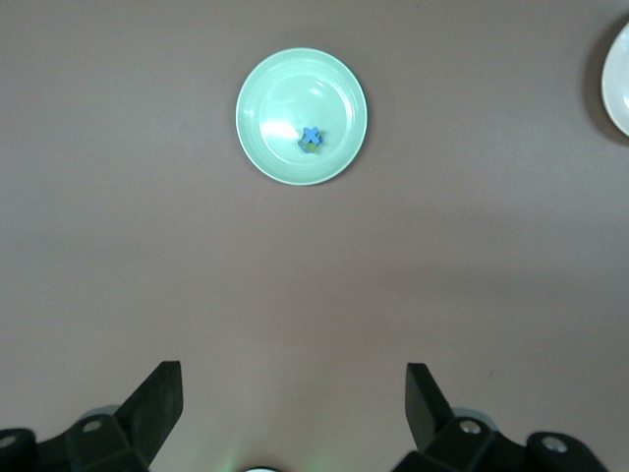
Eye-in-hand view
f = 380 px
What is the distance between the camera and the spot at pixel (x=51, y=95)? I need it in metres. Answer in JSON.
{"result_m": 0.620}

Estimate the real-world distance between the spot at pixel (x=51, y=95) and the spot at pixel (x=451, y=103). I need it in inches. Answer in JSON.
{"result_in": 25.3}

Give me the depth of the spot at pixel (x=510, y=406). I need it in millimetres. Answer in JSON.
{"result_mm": 665}

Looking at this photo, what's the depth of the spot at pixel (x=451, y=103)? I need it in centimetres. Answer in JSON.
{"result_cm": 57.9}

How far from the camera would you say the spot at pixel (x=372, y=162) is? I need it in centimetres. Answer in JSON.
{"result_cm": 60.4}

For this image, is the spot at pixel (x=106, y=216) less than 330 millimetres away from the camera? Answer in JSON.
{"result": false}

